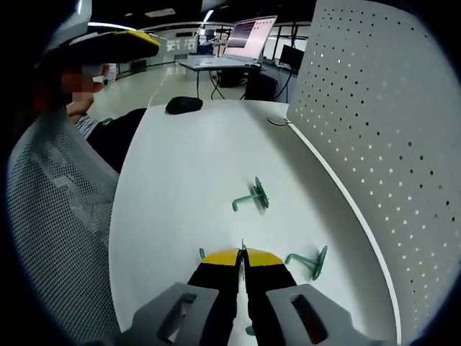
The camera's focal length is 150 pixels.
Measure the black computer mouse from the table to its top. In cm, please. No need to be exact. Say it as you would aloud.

three centimetres

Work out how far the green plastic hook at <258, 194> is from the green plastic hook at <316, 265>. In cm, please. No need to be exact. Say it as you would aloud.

twelve centimetres

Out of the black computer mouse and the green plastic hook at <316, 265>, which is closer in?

the green plastic hook

